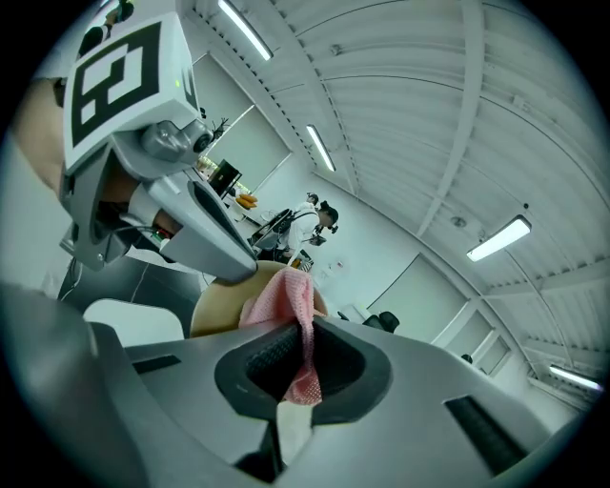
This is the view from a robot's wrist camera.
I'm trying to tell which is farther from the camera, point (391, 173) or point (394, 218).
point (394, 218)
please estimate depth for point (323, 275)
10 ft
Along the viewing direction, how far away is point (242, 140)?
10 ft
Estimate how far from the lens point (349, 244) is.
11 ft
